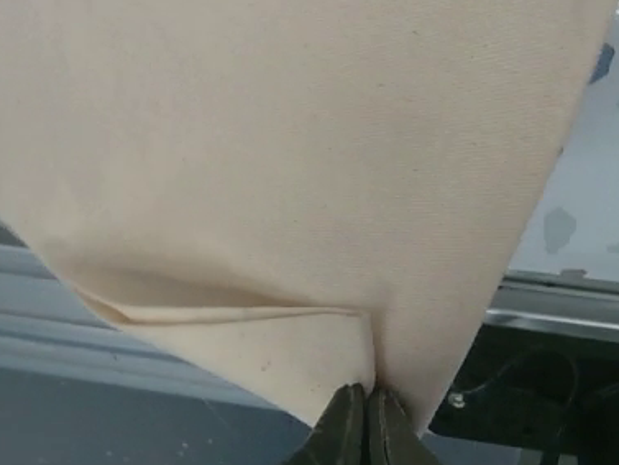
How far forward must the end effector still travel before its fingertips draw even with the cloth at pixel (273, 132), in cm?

~11.1cm.

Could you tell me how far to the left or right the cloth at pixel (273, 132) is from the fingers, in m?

Left by 0.033m.

